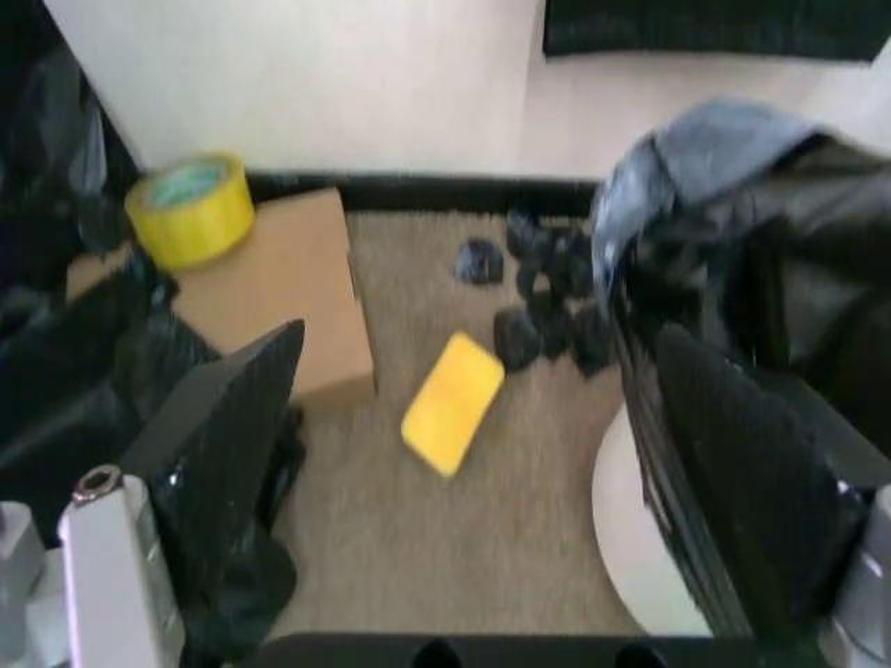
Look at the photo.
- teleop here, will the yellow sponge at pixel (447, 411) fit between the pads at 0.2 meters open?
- Yes
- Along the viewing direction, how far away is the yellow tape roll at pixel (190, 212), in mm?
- About 461 millimeters
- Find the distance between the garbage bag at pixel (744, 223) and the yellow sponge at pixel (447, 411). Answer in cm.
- About 30.9 centimeters
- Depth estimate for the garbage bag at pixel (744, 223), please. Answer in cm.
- About 25.8 centimeters
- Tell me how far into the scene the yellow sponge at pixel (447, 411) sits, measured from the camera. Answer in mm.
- About 493 millimeters
